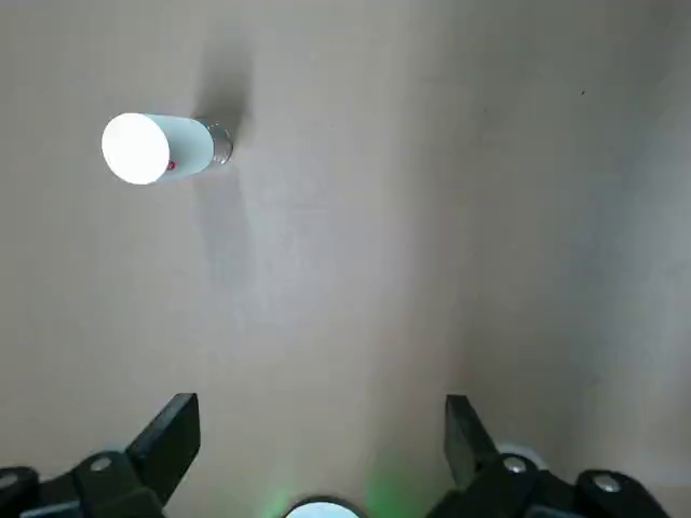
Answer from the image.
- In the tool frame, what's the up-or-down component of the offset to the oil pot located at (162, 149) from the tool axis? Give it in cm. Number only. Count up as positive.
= 12.3
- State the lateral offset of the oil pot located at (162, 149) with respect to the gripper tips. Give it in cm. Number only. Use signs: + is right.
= -15.4
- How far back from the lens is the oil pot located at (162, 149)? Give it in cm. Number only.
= 35.7
